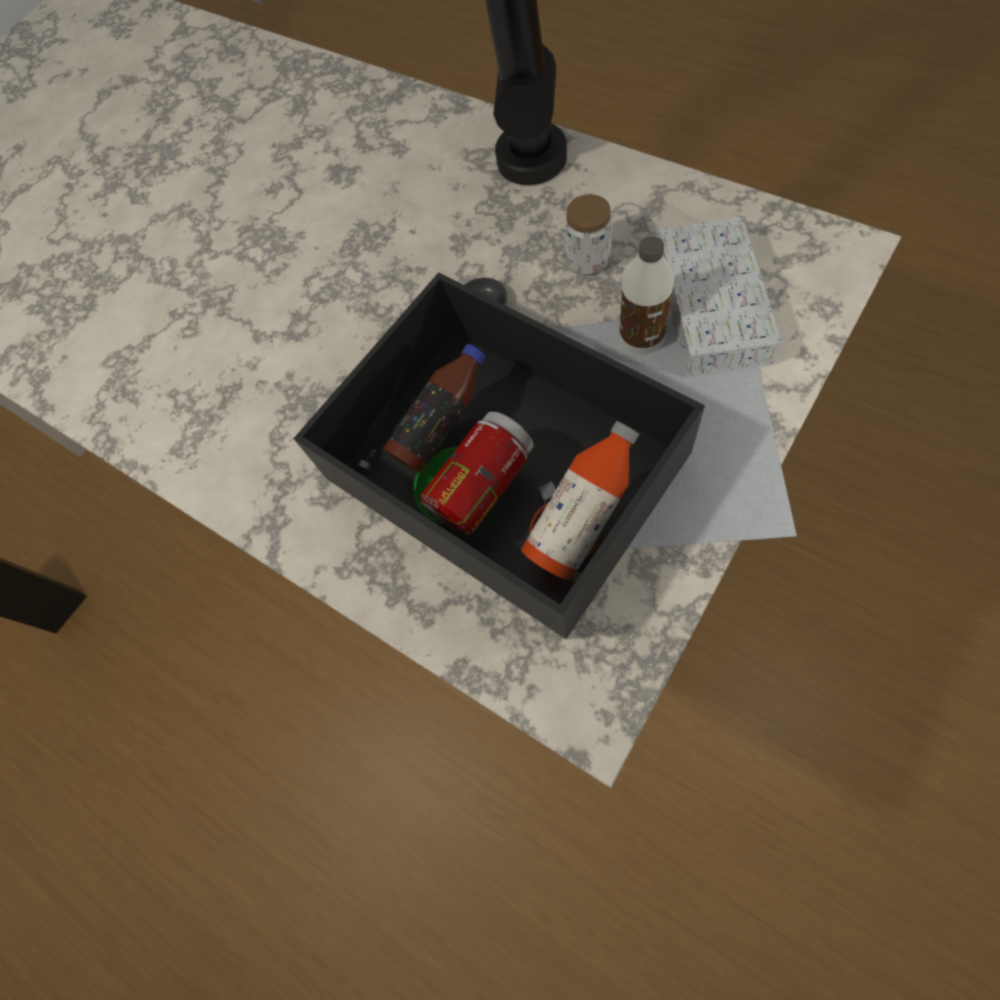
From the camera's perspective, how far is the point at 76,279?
1.182 metres

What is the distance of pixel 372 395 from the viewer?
937mm

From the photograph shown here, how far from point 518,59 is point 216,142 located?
63.6 cm

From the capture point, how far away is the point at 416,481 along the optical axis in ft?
2.966

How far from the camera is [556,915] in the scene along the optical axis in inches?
59.64

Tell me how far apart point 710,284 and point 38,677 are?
6.477 ft

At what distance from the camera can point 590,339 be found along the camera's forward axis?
1003 mm

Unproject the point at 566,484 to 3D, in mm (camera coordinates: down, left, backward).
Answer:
(-18, -75, -781)

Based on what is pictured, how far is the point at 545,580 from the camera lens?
86.5 cm

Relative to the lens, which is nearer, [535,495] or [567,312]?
[535,495]

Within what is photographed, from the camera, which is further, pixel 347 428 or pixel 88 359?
pixel 88 359

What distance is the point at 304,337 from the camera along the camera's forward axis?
1071 mm

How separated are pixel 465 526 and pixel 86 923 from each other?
1.570 meters

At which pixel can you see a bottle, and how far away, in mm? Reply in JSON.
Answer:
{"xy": [582, 504], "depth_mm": 767}

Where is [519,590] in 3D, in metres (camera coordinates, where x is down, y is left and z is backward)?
(0.100, -0.021, -0.759)

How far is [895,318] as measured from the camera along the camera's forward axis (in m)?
2.002

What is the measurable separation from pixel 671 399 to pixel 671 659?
0.308 meters

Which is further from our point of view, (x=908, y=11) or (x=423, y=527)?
(x=908, y=11)
